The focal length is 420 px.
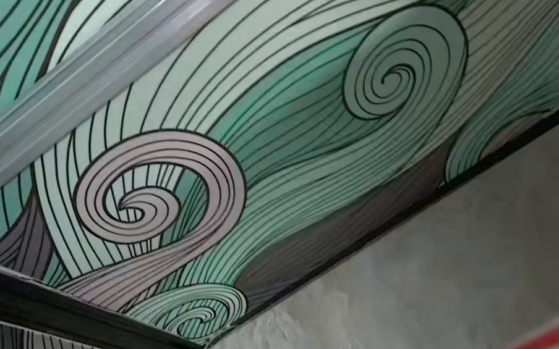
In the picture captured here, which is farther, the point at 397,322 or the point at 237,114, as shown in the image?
the point at 397,322

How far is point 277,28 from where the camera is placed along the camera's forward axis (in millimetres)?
362

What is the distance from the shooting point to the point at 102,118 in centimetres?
37.2

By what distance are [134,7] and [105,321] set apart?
0.378 m

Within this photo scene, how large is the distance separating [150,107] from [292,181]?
7.14 inches

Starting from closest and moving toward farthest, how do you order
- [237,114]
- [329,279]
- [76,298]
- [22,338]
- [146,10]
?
1. [146,10]
2. [237,114]
3. [22,338]
4. [76,298]
5. [329,279]

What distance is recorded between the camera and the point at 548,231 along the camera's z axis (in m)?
0.449

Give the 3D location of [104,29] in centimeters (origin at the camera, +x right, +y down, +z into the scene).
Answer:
(-12.4, -9.7, 31.0)

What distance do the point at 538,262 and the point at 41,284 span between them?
54.8 centimetres

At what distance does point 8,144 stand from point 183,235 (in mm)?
205

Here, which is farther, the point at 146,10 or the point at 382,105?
the point at 382,105

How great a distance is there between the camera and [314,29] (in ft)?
1.225

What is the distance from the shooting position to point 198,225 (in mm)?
492

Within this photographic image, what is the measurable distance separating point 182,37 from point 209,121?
9.9 centimetres

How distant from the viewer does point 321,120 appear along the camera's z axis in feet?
1.453

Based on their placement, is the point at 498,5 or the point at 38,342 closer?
the point at 498,5

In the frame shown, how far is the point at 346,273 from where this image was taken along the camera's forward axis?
0.556 metres

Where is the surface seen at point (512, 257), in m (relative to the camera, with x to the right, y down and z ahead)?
(0.267, 0.089, 0.455)

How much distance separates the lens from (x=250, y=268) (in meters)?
0.573

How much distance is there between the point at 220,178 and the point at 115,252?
14.4 cm

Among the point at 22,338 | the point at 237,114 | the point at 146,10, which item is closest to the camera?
the point at 146,10

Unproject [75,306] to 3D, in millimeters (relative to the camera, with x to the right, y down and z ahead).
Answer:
(-235, 145, 503)

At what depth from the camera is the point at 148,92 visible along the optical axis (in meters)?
0.369
